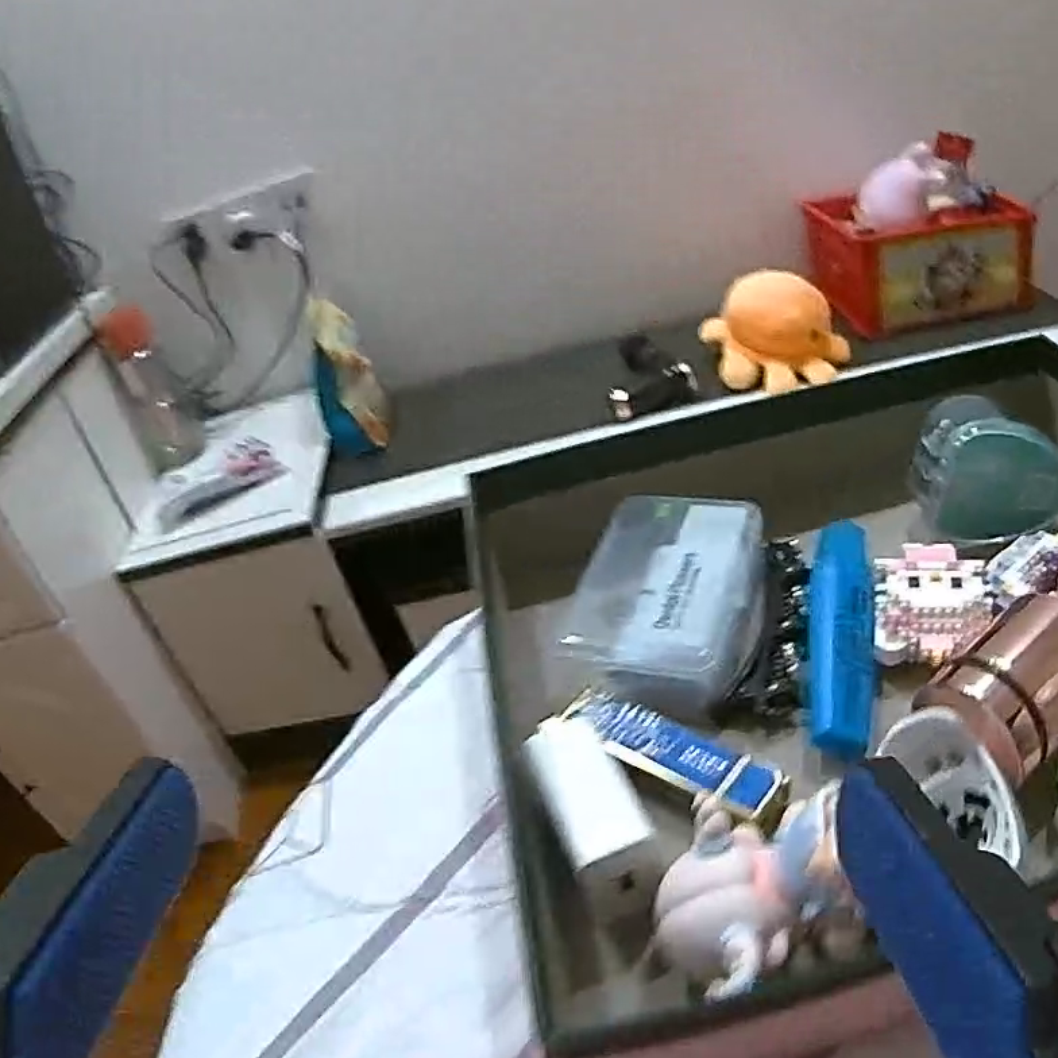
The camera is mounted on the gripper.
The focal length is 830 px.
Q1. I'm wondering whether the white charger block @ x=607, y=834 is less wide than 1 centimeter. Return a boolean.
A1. False

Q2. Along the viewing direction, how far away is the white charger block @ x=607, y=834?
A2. That's 8.2 inches.

